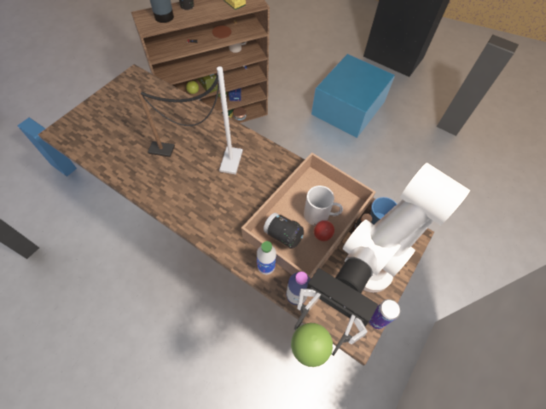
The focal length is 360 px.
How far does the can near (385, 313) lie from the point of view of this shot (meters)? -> 0.935 meters
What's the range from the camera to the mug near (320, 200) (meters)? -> 1.218 meters
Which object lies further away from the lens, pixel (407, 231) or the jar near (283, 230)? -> the jar near (283, 230)
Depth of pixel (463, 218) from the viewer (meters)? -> 1.990 meters
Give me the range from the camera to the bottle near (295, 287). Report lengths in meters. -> 0.968 meters
